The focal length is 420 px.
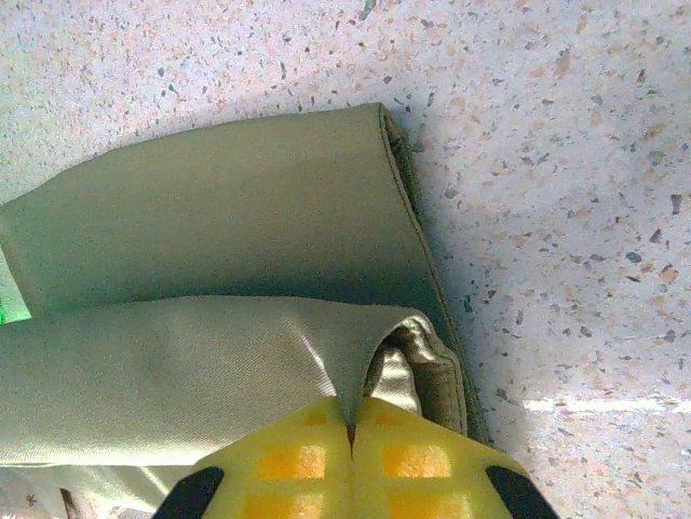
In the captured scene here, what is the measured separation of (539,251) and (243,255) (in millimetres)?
115

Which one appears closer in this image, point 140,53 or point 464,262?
point 464,262

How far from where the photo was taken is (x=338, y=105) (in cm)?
14.2

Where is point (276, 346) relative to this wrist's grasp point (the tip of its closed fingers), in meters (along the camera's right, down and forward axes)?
(-0.023, -0.009, 0.039)

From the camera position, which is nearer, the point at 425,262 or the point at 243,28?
the point at 425,262

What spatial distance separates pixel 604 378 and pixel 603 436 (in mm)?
19

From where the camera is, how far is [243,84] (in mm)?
163

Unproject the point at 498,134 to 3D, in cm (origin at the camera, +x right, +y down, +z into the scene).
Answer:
(4.2, -3.6, 11.7)

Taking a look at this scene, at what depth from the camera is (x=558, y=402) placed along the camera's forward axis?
0.129 metres

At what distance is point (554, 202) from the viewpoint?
0.114 meters

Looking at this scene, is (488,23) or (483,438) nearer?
(488,23)

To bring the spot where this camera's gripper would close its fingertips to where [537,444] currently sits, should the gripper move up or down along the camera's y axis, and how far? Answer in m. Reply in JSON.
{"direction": "down", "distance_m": 0.025}

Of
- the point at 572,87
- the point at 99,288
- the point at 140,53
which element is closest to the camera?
the point at 572,87

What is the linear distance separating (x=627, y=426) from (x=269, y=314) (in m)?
0.111

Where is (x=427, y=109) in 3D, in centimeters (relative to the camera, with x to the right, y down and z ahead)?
(2.4, -4.6, 12.6)

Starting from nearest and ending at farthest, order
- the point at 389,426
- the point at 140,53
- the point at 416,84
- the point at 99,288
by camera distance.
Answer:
the point at 389,426 → the point at 416,84 → the point at 140,53 → the point at 99,288

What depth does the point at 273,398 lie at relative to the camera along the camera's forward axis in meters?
0.133

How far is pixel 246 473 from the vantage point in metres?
0.062

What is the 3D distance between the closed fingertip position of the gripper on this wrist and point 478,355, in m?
0.063

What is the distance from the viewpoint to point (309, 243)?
157mm

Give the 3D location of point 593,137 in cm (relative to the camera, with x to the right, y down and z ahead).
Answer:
(6.1, -3.1, 10.4)

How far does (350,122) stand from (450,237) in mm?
48

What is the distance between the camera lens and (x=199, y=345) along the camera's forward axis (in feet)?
0.490

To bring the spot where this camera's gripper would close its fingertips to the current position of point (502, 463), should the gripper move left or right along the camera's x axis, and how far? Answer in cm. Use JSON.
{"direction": "right", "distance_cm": 2.2}

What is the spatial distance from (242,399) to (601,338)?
0.110 metres

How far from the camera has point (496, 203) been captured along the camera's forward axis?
4.82 inches

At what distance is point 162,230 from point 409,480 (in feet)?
0.604
